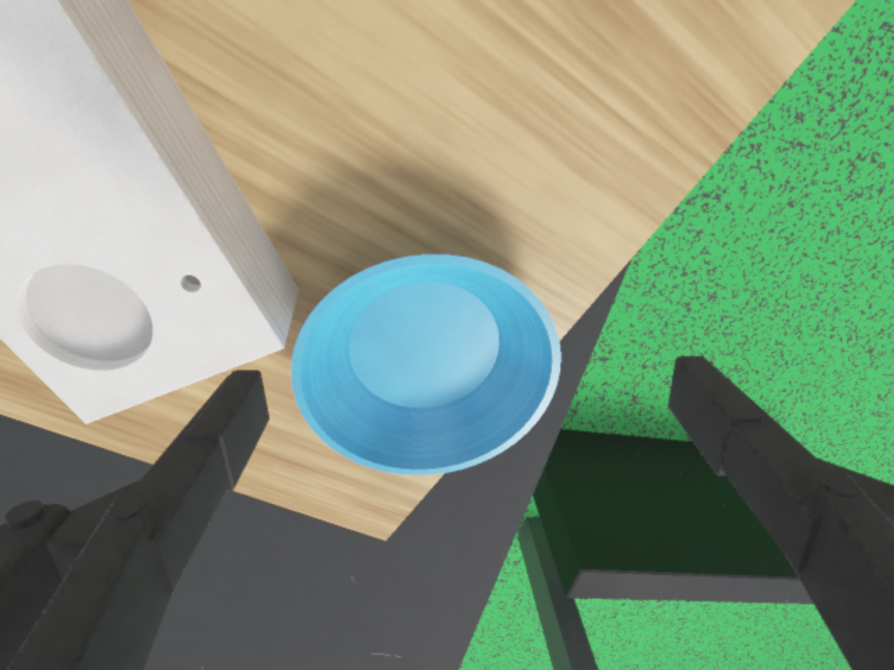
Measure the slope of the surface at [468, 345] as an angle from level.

0 deg

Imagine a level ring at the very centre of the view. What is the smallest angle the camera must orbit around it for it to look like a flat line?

58 deg

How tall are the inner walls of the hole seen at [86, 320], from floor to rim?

0.2 in

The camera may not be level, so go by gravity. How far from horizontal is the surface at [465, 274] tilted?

52 deg

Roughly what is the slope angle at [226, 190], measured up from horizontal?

90 deg

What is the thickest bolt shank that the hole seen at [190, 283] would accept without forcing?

0.2 in

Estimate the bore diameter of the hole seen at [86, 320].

1.4 in

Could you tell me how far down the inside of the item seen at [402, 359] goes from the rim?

0.8 in

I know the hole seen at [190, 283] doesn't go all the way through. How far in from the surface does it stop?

0.2 in

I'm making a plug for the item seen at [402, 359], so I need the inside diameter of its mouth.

3.7 in

